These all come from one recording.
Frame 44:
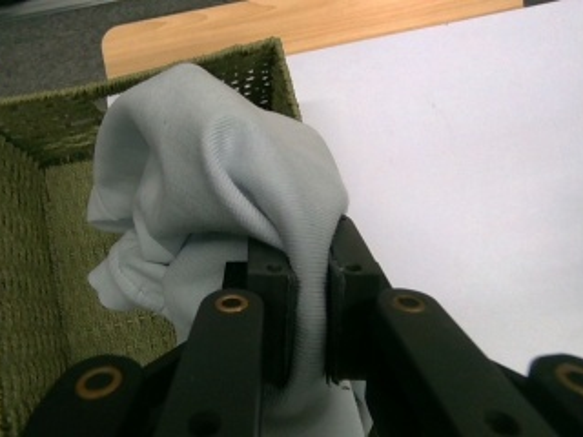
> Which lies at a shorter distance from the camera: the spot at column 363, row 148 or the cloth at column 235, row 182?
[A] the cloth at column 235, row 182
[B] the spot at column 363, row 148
A
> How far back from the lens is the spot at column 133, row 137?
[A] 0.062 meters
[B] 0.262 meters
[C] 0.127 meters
C
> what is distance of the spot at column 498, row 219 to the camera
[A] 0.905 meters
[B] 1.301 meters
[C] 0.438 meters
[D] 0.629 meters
C
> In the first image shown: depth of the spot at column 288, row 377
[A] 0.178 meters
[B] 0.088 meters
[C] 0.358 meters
B
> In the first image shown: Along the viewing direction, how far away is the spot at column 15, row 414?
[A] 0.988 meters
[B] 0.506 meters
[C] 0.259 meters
C
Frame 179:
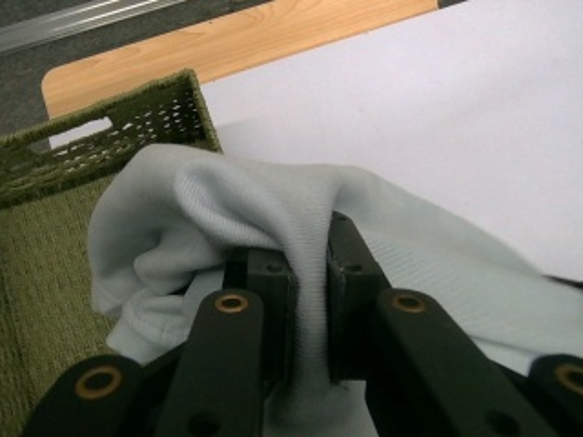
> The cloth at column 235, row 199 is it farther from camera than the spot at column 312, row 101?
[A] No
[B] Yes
A
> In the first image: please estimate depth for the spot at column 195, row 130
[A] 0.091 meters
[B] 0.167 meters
A
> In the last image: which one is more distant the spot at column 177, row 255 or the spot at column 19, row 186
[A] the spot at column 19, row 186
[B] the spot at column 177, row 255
A
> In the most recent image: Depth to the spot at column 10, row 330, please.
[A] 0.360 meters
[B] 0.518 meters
A
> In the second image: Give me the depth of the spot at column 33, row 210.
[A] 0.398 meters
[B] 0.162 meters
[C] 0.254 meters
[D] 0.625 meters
A
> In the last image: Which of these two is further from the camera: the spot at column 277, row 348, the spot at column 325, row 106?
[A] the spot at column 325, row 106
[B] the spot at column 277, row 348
A
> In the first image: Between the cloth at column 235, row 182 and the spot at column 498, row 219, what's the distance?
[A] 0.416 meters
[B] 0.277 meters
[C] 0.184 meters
A
